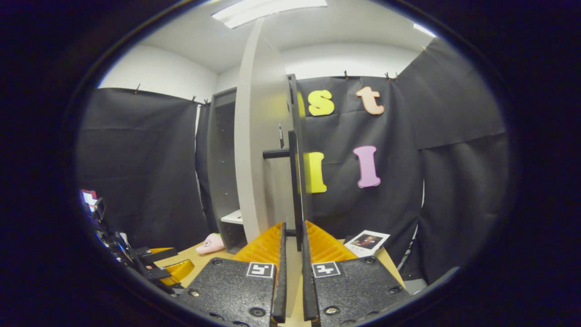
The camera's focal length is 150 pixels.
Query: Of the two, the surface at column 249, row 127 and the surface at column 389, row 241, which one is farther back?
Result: the surface at column 389, row 241
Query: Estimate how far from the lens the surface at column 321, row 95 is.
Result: approximately 0.969 meters
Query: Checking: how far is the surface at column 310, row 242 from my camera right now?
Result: approximately 0.098 meters
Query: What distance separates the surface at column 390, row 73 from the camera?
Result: approximately 0.772 meters
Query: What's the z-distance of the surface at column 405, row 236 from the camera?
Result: approximately 0.742 meters
